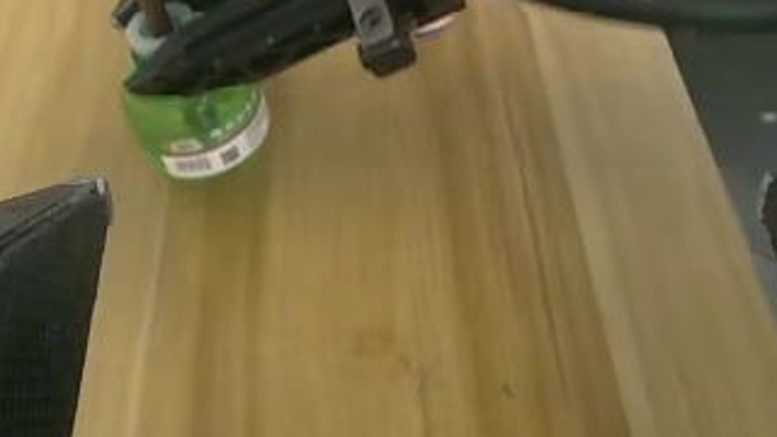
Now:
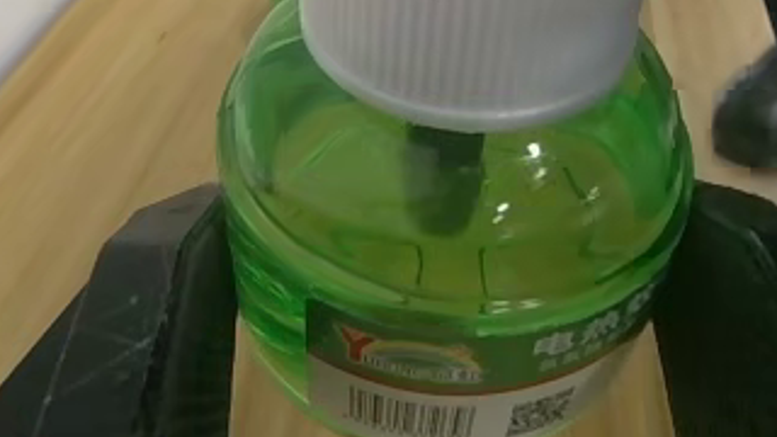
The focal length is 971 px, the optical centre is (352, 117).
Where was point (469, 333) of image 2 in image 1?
moved
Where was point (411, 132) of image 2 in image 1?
moved
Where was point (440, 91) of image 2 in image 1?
moved
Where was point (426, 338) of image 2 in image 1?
moved
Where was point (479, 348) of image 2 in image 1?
moved
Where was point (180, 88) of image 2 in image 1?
hidden
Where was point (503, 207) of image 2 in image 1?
moved
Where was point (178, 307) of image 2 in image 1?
on the gripper
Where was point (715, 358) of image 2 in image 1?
on the gripper
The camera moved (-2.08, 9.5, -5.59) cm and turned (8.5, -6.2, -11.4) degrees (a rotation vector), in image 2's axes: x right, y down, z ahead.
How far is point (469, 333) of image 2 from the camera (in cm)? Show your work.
Same point in image 1: it moved, so can't triangulate
Depth by eye ≈ 7.4 cm
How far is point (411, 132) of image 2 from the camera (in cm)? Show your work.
Same point in image 1: it moved, so can't triangulate
Depth by eye ≈ 7.2 cm
